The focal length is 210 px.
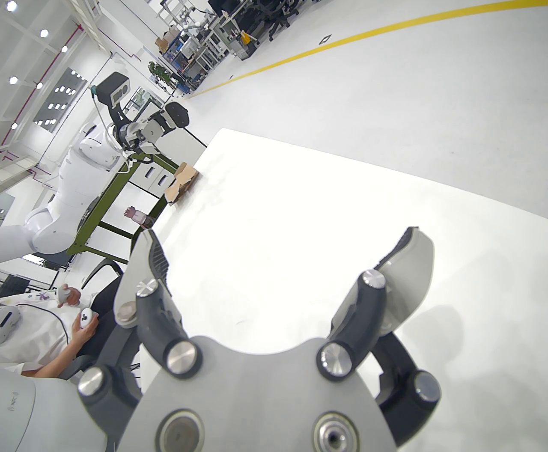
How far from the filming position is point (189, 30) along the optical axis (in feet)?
11.901

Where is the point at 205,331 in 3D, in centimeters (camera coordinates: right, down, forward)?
(-11.4, 20.6, 34.6)

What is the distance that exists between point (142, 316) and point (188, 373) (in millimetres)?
27

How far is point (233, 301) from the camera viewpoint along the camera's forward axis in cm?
33.4

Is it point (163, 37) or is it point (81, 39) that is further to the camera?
point (81, 39)

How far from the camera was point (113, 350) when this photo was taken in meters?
0.069

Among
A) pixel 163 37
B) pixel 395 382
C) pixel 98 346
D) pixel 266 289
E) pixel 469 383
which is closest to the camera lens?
pixel 395 382

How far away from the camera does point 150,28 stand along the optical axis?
12.629 feet

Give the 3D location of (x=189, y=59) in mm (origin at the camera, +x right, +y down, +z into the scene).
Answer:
(-1620, -3100, 3907)

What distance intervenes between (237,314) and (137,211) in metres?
1.036

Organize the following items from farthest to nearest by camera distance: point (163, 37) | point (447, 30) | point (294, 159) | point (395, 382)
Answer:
point (163, 37)
point (447, 30)
point (294, 159)
point (395, 382)

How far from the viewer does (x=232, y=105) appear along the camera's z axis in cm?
288.1

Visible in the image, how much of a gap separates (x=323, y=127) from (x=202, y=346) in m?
1.551

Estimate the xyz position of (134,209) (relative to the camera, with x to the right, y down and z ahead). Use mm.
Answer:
(-743, -29, 1082)

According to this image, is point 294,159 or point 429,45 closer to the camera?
point 294,159

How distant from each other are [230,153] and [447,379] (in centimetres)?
61.9

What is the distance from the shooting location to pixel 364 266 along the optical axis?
0.732ft

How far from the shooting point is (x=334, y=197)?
29.5cm

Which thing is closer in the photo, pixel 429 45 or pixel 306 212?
pixel 306 212

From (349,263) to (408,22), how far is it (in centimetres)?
205.6

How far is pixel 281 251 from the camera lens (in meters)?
0.315

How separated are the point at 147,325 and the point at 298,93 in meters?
2.168

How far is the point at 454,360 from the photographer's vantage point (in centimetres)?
14.2
